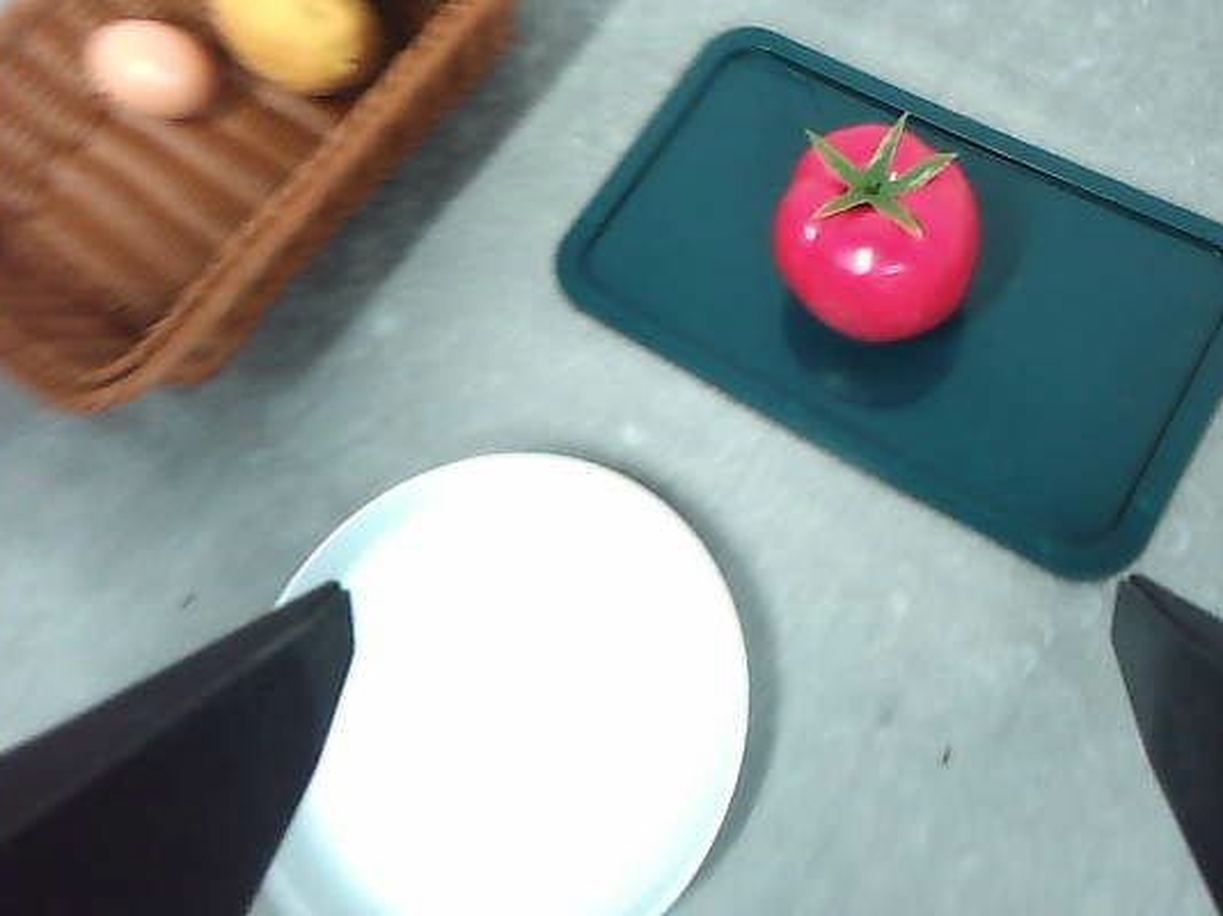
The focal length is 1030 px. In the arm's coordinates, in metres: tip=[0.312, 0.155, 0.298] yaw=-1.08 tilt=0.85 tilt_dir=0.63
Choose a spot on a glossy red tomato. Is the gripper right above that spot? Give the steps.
Glossy red tomato: pixel (876, 230)
Spot straight below the gripper: (846, 792)
Error right in the image ≈ 0.022 m
Error up in the image ≈ 0.179 m
Image right, in the arm's axes = (cos(yaw), sin(yaw)) = (cos(-1.08), sin(-1.08)) = (0.471, -0.882)
Image up, in the arm's axes = (-sin(yaw), cos(yaw)) = (0.882, 0.471)
Move = error right × image right + error up × image up = 0.022 × (0.471, -0.882) + 0.179 × (0.882, 0.471) = (0.168, 0.065) m
Goal = tip + move = (0.312, 0.155) + (0.168, 0.065) = (0.480, 0.220) m
Length of the move = √(0.168² + 0.065²) = 0.180 m
Lined up (within 0.02 m)? 0.180 ≥ 0.02, so no
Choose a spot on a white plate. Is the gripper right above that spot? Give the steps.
White plate: pixel (534, 697)
Spot straight below the gripper: (846, 792)
Error right in the image ≈ -0.113 m
Error up in the image ≈ 0.032 m
Image right, in the arm's axes = (cos(yaw), sin(yaw)) = (cos(-1.08), sin(-1.08)) = (0.471, -0.882)
Image up, in the arm's axes = (-sin(yaw), cos(yaw)) = (0.882, 0.471)
Move = error right × image right + error up × image up = -0.113 × (0.471, -0.882) + 0.032 × (0.882, 0.471) = (-0.025, 0.115) m
Goal = tip + move = (0.312, 0.155) + (-0.025, 0.115) = (0.287, 0.270) m
Length of the move = √((-0.025)² + 0.115²) = 0.118 m
Lined up (within 0.02 m)? 0.118 ≥ 0.02, so no
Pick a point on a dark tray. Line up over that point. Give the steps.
Dark tray: pixel (1082, 392)
Spot straight below the gripper: (846, 792)
Error right in the image ≈ 0.099 m
Error up in the image ≈ 0.145 m
Image right, in the arm's axes = (cos(yaw), sin(yaw)) = (cos(-1.08), sin(-1.08)) = (0.471, -0.882)
Image up, in the arm's axes = (-sin(yaw), cos(yaw)) = (0.882, 0.471)
Move = error right × image right + error up × image up = 0.099 × (0.471, -0.882) + 0.145 × (0.882, 0.471) = (0.175, -0.019) m
Goal = tip + move = (0.312, 0.155) + (0.175, -0.019) = (0.487, 0.136) m
Length of the move = √(0.175² + (-0.019)²) = 0.176 m
Already lined up (within 0.02 m)? 0.176 ≥ 0.02, so no
